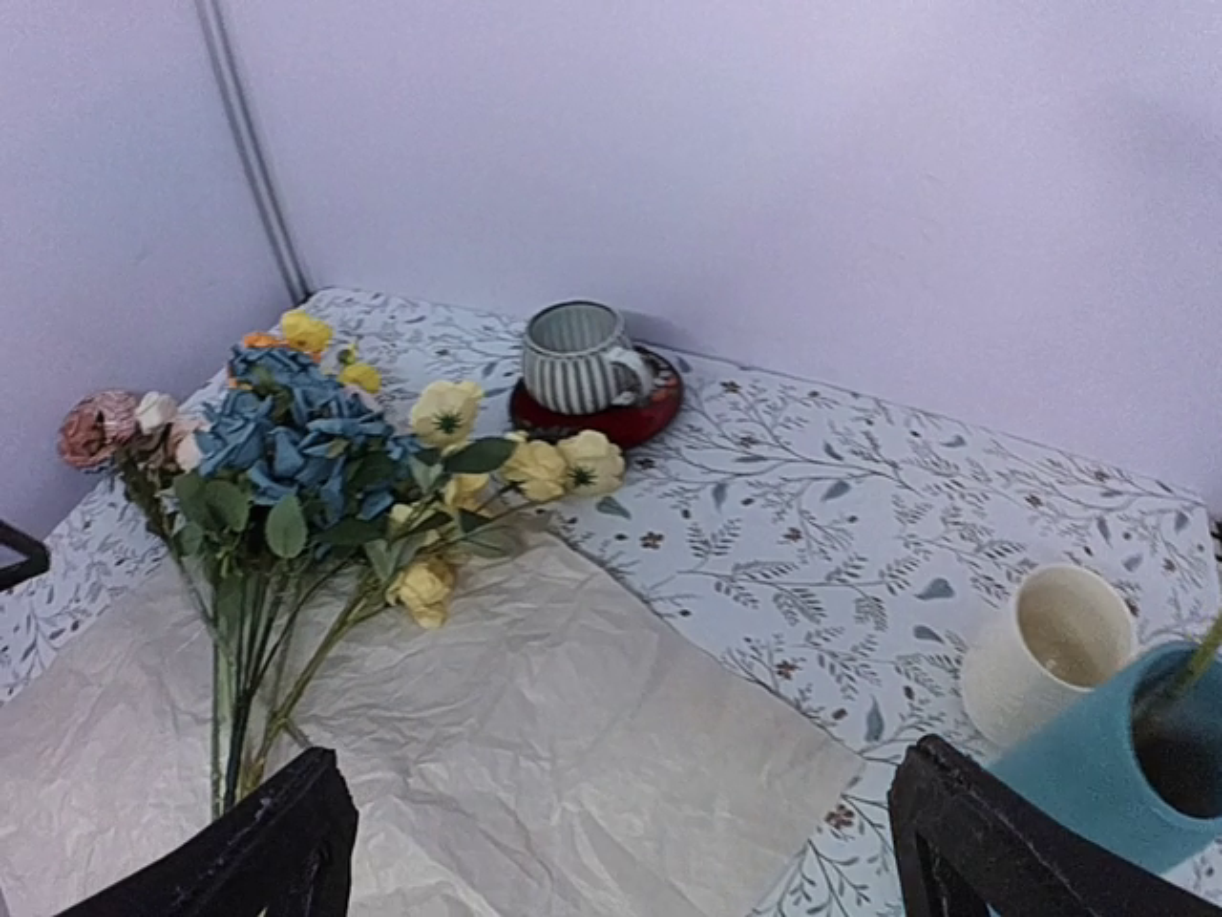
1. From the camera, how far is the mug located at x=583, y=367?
52.8 cm
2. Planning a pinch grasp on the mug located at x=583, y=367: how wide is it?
10.0 cm
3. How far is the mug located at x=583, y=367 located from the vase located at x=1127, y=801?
46.7 cm
